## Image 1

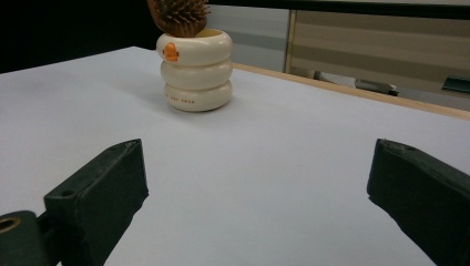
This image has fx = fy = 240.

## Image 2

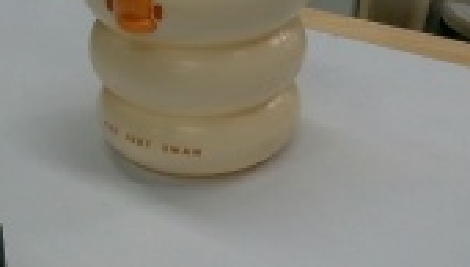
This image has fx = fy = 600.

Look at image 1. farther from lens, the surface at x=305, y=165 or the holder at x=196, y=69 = The holder at x=196, y=69.
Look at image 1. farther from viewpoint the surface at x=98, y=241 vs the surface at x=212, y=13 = The surface at x=212, y=13.
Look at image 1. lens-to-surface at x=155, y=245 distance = 6.7 inches.
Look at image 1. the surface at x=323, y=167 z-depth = 9.5 inches.
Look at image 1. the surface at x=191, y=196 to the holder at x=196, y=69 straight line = 6.7 inches.
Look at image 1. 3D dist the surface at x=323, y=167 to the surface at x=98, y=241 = 8.6 inches.
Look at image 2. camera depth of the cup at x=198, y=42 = 9.8 inches.
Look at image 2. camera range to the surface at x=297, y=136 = 12.7 inches.
